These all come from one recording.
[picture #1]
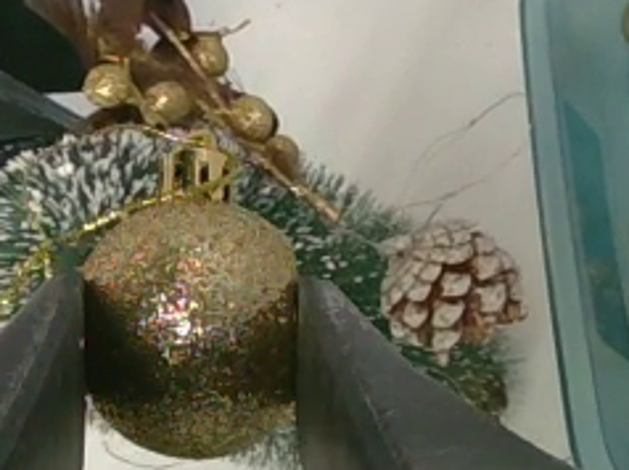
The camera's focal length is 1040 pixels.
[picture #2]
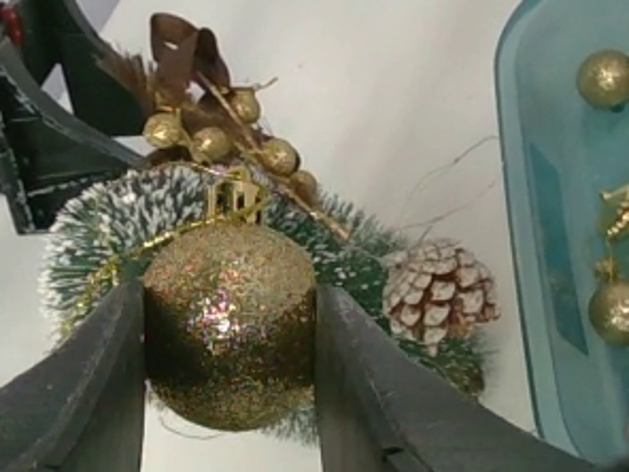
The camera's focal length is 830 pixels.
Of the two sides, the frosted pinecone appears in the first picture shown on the right.
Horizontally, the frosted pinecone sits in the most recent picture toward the right.
